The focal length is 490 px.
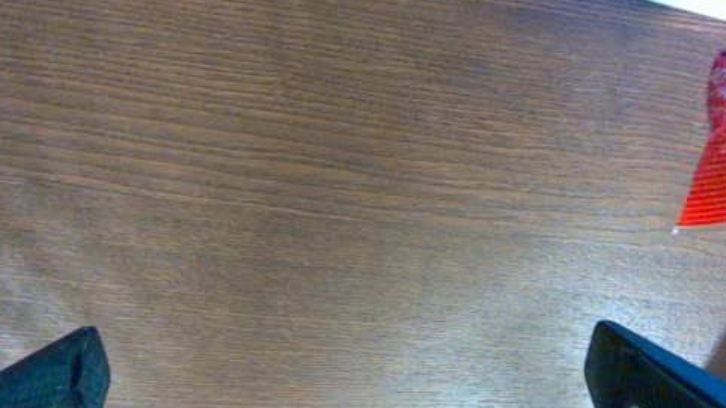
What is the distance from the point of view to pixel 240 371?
0.811 ft

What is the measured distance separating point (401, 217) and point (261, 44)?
10.3 cm

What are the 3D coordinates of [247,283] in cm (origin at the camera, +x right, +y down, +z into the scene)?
(-5.6, 3.8, 23.7)

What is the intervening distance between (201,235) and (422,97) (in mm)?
122

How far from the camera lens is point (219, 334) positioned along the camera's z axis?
0.242 m

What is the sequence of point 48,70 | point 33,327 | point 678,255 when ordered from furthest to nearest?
point 678,255 → point 33,327 → point 48,70

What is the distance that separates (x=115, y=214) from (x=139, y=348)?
0.068 metres

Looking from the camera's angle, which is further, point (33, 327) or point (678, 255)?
point (678, 255)

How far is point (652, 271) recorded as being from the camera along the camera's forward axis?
0.257 m

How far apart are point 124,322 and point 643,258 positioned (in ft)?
0.859

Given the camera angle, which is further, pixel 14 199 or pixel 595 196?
pixel 595 196

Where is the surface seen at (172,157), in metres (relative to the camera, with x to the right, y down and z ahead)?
(-0.087, -0.021, 0.220)

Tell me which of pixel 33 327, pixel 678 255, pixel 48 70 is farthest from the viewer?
pixel 678 255

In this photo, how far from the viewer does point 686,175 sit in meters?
0.246

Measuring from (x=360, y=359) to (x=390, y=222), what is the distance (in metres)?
0.073

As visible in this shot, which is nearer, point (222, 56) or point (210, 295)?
point (222, 56)

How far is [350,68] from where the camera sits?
0.718 feet

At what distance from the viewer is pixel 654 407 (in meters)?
0.077

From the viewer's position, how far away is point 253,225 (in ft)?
0.758

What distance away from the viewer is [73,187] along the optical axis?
21.9 cm

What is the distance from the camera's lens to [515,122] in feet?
0.761

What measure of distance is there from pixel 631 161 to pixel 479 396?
143 millimetres

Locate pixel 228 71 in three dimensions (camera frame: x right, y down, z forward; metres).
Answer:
(-0.060, -0.059, 0.214)
